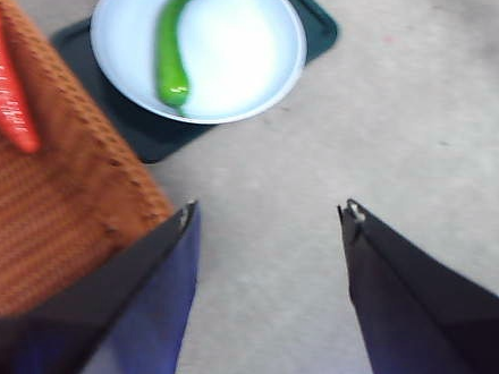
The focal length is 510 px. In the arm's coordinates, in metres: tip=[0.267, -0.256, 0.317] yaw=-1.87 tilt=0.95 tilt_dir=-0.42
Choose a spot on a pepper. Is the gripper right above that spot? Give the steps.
Pepper: at (170, 45)
Going straight down, the gripper lands at: (205, 370)
Error right in the image ≈ -0.052 m
Error up in the image ≈ 0.268 m
Image right, in the arm's axes = (cos(yaw), sin(yaw)) = (cos(-1.87), sin(-1.87)) = (-0.295, -0.956)
Image up, in the arm's axes = (-sin(yaw), cos(yaw)) = (0.956, -0.295)
Move = error right · image right + error up · image up = -0.052 · (-0.295, -0.956) + 0.268 · (0.956, -0.295) = (0.272, -0.029) m
New position = tip + move = (0.267, -0.256) + (0.272, -0.029) = (0.539, -0.285) m
Length of the move = √(0.272² + (-0.029)²) = 0.274 m
Lined up (within 0.02 m)? 0.274 ≥ 0.02, so no
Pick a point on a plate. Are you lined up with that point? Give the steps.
Plate: at (240, 57)
Going straight down, the gripper lands at: (205, 370)
Error right in the image ≈ 0.016 m
Error up in the image ≈ 0.281 m
Image right, in the arm's axes = (cos(yaw), sin(yaw)) = (cos(-1.87), sin(-1.87)) = (-0.295, -0.956)
Image up, in the arm's axes = (-sin(yaw), cos(yaw)) = (0.956, -0.295)
Move = error right · image right + error up · image up = 0.016 · (-0.295, -0.956) + 0.281 · (0.956, -0.295) = (0.264, -0.098) m
New position = tip + move = (0.267, -0.256) + (0.264, -0.098) = (0.531, -0.354) m
Length of the move = √(0.264² + (-0.098)²) = 0.282 m
Lined up (within 0.02 m)? 0.282 ≥ 0.02, so no
